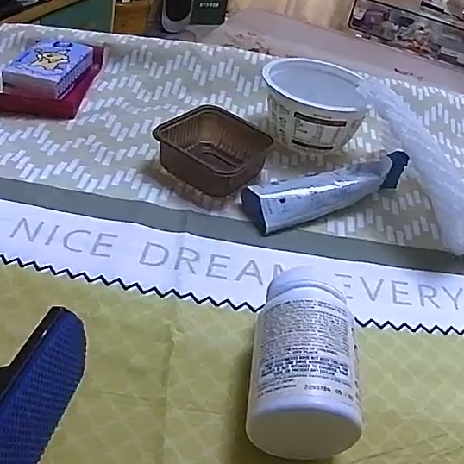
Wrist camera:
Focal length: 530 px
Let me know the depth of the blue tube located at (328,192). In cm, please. Roughly 35.0 cm
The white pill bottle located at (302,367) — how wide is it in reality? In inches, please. Roughly 1.8 in
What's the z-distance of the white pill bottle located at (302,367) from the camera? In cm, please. Roughly 19.8 cm
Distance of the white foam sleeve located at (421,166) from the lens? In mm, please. Roughly 336 mm
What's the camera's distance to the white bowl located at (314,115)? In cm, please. Roughly 38.5 cm
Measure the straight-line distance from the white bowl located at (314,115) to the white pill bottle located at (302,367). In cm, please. Roughly 22.2 cm
